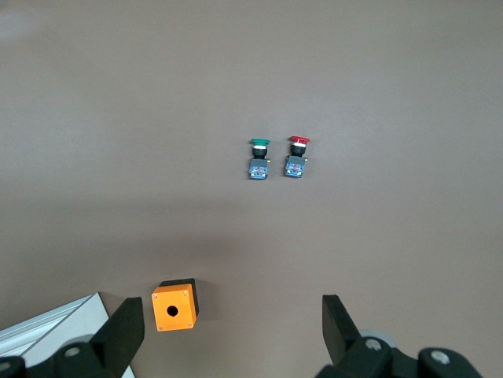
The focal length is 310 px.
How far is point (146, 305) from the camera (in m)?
0.655
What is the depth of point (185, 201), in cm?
63.0
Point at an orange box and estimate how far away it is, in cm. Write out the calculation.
Location: (175, 297)
Edge pixels: (172, 280), (178, 329)
Size in the image = sqrt((178 - 172)**2 + (329 - 280)**2) = 49 px
Physical size ~ 9.7 cm
Distance = focal length * physical size / size in the image = 310 * 9.7 / 49 = 61.4 cm
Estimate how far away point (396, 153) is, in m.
0.611
